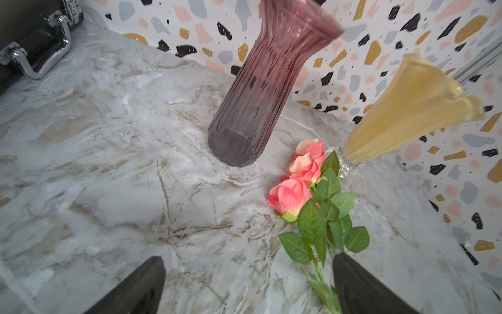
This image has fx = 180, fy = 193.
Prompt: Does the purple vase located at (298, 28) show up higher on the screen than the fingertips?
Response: yes

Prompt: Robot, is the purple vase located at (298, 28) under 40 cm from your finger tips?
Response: yes

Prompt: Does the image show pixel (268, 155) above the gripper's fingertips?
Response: yes

